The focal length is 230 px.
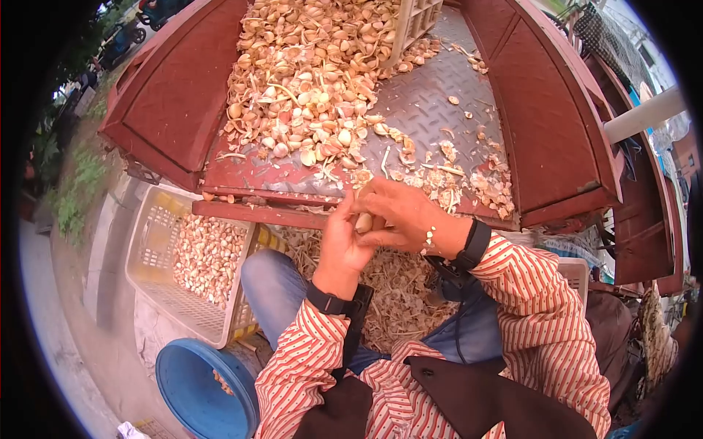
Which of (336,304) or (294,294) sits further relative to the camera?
(294,294)

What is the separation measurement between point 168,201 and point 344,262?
0.892 m

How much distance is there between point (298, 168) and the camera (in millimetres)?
363

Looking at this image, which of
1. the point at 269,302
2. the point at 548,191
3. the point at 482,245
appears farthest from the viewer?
the point at 269,302

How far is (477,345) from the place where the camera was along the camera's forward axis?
313mm

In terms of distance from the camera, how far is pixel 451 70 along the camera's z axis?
455 millimetres

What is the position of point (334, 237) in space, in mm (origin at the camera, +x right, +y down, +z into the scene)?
(-39, 15, 277)

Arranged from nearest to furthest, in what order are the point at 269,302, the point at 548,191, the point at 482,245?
the point at 482,245, the point at 548,191, the point at 269,302

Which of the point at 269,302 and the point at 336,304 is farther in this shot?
the point at 269,302

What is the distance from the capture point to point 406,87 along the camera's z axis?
0.432 m

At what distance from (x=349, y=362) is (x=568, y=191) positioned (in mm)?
476

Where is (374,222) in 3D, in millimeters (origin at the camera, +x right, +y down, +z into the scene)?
(13, -4, 308)

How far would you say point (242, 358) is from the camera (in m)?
0.476

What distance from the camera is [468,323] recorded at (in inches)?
13.39

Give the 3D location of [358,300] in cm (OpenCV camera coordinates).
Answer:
(-1.0, 10.3, 29.8)

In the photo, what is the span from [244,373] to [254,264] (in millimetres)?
318

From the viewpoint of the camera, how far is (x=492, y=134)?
417 millimetres

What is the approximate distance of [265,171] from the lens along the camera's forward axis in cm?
35.7

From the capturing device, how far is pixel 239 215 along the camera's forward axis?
343mm

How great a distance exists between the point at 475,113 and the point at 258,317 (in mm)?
644

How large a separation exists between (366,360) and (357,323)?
0.456ft

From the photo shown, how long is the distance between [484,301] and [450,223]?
0.208m

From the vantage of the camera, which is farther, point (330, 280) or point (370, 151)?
point (370, 151)
